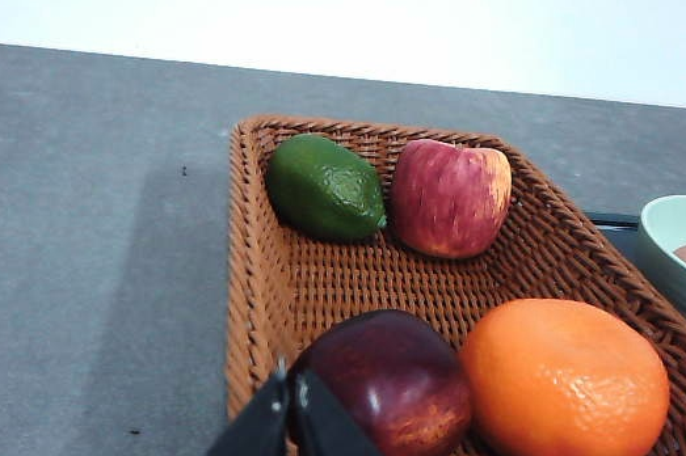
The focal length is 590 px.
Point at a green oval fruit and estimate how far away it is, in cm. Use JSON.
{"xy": [325, 191], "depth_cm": 34.8}
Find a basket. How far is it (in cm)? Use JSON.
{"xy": [294, 283], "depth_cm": 33.5}
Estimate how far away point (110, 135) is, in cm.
49.9
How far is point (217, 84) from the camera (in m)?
0.65
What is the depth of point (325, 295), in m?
0.33
